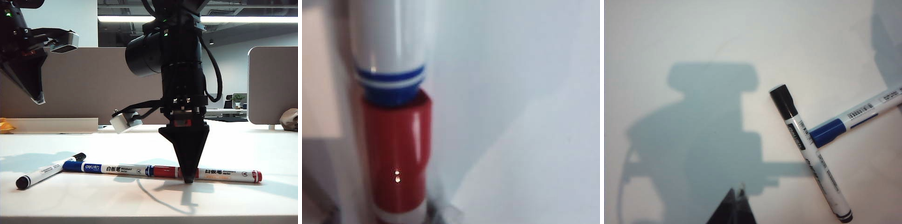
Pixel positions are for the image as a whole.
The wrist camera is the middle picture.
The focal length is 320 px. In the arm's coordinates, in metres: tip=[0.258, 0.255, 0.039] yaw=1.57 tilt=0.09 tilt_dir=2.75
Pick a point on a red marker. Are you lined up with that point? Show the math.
Red marker: pixel (397, 159)
Where the gripper would land: (386, 211)
Gap right in the picture ≈ 0.004 m
Gap up in the picture ≈ 0.027 m
Picture right, in the arm's axes = (cos(yaw), sin(yaw)) = (cos(1.57), sin(1.57)) = (0.001, 1.000)
Picture up, in the arm's axes = (-sin(yaw), cos(yaw)) = (-1.000, 0.001)
Move = gap right · picture right + gap up · picture up = 0.004 · (0.001, 1.000) + 0.027 · (-1.000, 0.001) = (-0.027, 0.004) m
New position = tip + move = (0.258, 0.255) + (-0.027, 0.004) = (0.231, 0.259) m
Distance to move = √((-0.027)² + 0.004²) = 0.027 m
Lined up (within 0.02 m)? 0.027 ≥ 0.02, so no
